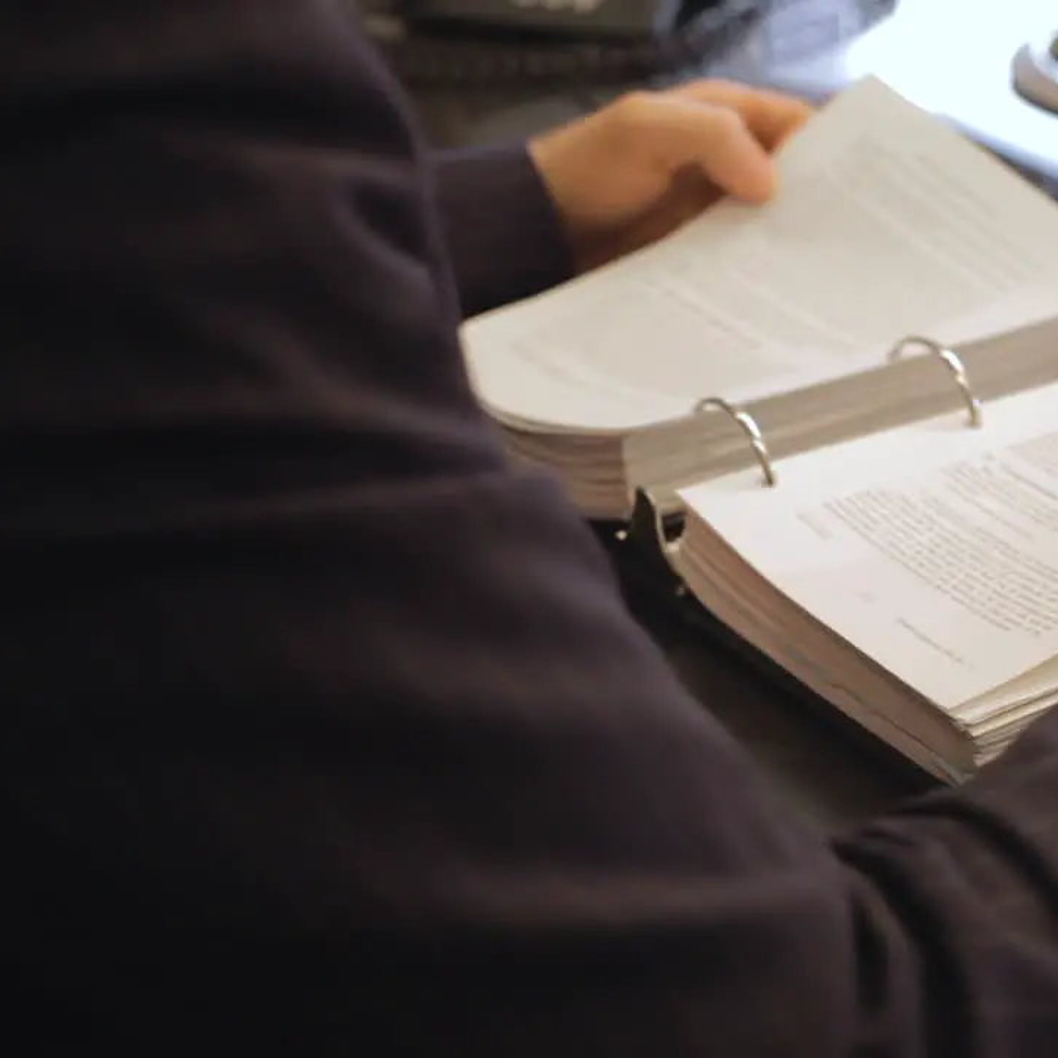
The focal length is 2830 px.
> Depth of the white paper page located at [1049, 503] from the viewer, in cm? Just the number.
90.7
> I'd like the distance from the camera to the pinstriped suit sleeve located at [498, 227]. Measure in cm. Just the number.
111.7
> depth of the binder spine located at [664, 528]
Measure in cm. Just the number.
92.8
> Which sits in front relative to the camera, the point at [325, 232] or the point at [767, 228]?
point at [325, 232]
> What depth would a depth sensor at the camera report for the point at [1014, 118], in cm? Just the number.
130.5
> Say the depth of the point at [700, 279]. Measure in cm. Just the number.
107.8
